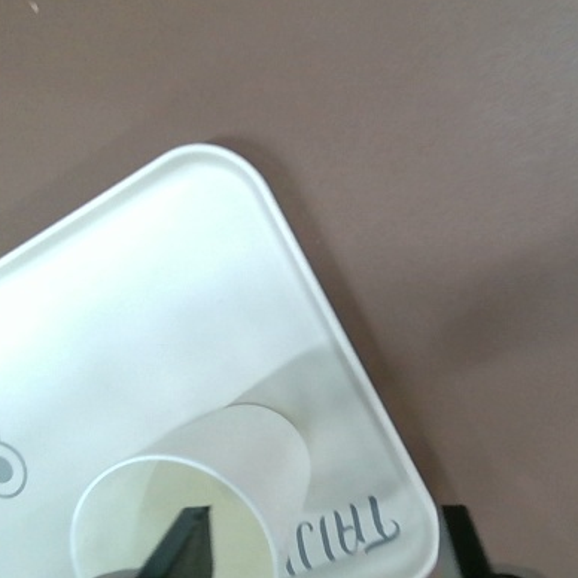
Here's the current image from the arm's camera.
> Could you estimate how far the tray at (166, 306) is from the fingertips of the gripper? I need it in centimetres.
14.2
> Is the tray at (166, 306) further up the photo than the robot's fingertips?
yes
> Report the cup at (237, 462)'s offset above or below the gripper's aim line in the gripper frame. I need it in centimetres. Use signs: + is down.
-0.7
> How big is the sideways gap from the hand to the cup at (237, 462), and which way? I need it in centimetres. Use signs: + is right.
-3.2
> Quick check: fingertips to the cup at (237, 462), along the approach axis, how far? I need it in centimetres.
3.4
